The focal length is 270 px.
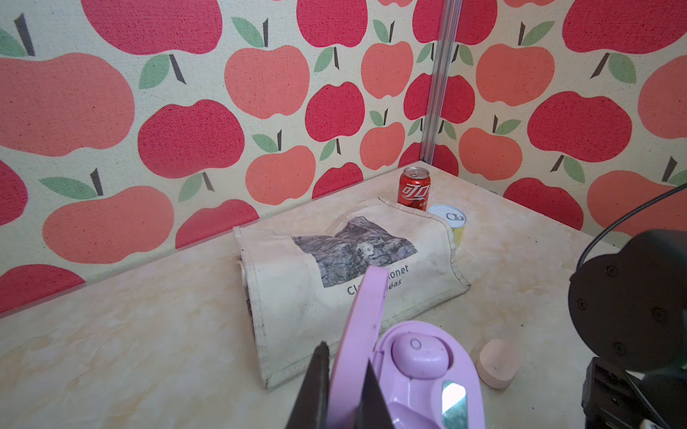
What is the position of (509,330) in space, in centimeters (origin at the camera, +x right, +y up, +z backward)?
(24.8, -16.2, -41.0)

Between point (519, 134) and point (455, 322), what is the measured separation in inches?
21.40

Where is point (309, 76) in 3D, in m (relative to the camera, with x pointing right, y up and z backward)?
(-0.080, 0.299, -0.606)

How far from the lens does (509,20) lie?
2.130ft

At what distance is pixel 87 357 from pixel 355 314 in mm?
475

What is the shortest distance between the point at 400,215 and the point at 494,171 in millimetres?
421

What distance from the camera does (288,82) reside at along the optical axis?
1.910 ft

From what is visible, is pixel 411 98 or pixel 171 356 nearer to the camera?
pixel 171 356

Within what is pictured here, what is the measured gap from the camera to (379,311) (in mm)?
89

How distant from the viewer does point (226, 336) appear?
0.395 metres

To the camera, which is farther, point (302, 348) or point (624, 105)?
point (624, 105)

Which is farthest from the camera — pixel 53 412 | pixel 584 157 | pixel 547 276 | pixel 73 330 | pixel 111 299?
pixel 584 157

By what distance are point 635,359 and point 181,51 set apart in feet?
2.053

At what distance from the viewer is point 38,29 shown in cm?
34.9

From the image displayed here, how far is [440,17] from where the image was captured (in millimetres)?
756

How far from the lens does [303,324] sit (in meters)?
0.351

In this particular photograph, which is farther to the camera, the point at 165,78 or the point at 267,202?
the point at 267,202

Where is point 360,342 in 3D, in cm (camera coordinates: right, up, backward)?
(0.5, -3.6, -8.1)

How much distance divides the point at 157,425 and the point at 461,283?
0.463 m

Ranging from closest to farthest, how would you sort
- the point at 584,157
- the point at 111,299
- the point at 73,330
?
the point at 73,330, the point at 111,299, the point at 584,157

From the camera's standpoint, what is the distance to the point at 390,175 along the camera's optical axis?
0.841 metres

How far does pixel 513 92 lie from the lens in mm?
690

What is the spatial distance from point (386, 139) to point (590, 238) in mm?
538
